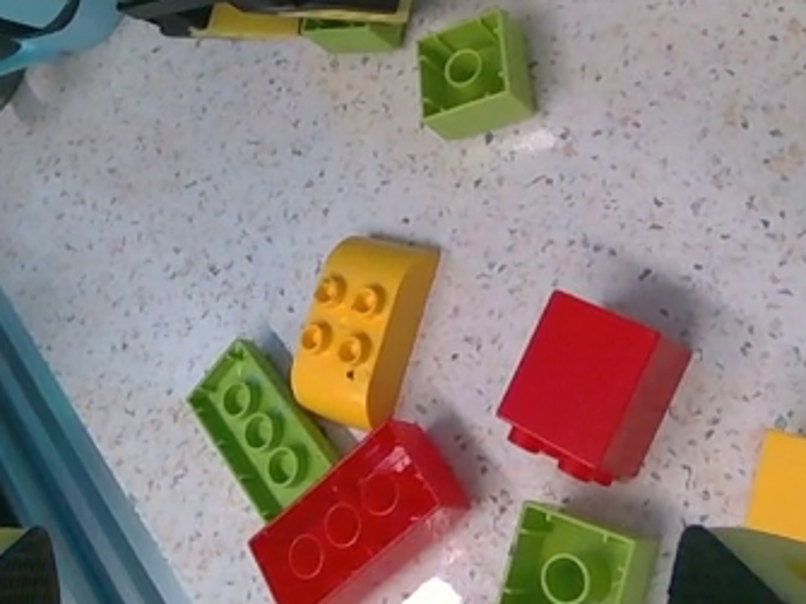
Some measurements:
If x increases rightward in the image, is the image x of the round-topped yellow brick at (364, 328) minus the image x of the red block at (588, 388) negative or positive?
negative
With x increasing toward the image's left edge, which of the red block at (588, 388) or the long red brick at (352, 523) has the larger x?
the long red brick
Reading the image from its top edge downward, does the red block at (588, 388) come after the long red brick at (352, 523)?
no
